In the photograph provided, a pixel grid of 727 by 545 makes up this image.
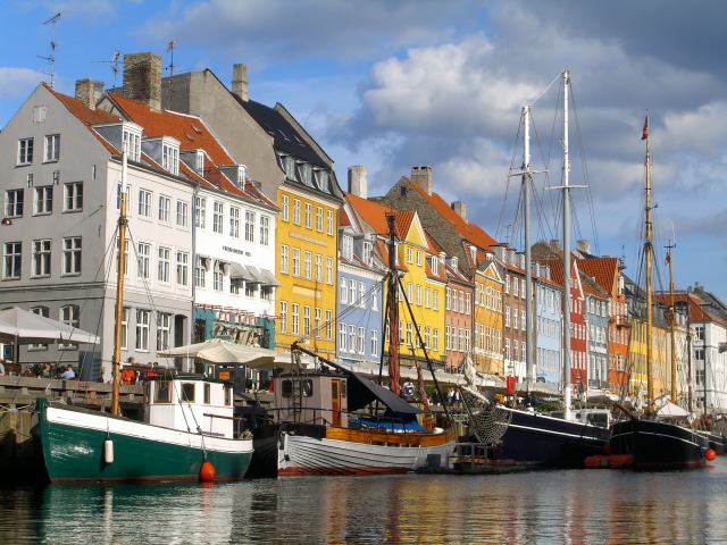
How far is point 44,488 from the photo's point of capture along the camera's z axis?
35719 millimetres

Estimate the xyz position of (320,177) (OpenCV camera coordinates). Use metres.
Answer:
(-2.40, -5.33, 77.56)

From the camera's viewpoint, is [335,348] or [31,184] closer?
[31,184]

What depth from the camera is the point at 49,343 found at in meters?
53.0

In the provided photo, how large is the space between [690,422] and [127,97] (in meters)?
35.2

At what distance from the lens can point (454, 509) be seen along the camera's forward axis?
31.8 metres

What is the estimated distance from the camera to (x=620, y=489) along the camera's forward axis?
137 feet

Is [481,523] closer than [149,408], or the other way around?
[481,523]

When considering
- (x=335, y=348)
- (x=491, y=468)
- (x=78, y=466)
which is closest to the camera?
(x=78, y=466)

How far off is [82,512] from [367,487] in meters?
11.9

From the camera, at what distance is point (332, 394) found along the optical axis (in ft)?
155

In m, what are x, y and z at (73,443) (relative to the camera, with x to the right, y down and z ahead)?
(-7.55, 4.45, 35.88)

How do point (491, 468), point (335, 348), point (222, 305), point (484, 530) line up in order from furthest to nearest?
point (335, 348)
point (222, 305)
point (491, 468)
point (484, 530)

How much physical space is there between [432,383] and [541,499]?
3511 cm

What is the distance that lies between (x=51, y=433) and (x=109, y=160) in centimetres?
2462

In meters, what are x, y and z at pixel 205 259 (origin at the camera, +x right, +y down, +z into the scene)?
(-7.45, -0.61, 64.88)

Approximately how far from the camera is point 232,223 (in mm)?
67125

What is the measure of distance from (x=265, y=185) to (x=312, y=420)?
90.5ft

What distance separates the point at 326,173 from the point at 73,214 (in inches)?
860

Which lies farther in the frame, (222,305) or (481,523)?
(222,305)

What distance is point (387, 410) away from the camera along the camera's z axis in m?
53.2

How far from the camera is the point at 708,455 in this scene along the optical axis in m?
73.0

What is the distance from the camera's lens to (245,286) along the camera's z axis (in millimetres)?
67875
